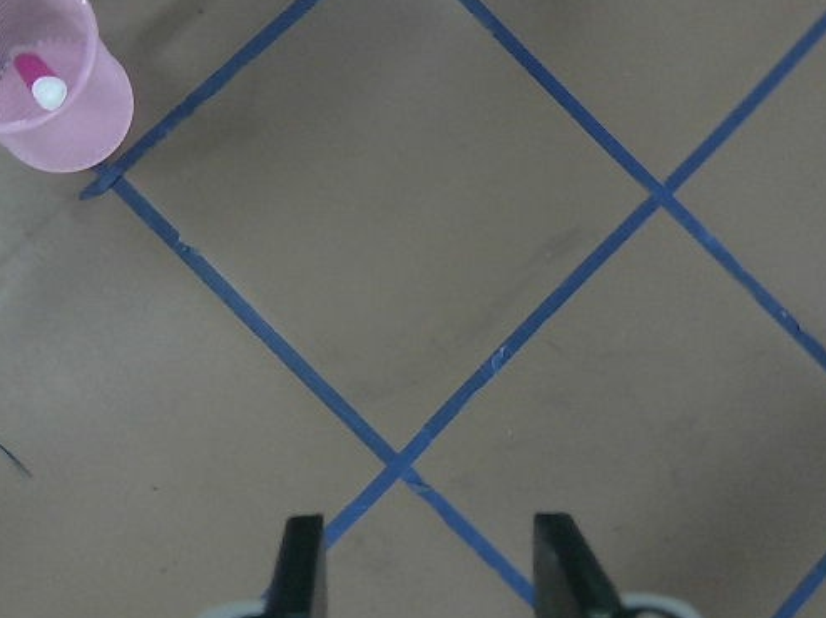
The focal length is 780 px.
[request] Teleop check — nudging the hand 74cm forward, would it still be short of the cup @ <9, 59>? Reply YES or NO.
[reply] NO
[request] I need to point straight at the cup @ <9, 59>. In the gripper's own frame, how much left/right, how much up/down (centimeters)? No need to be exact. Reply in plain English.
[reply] To line the gripper up with the cup @ <9, 59> in its own frame, it should move 22cm to the left and 16cm up.
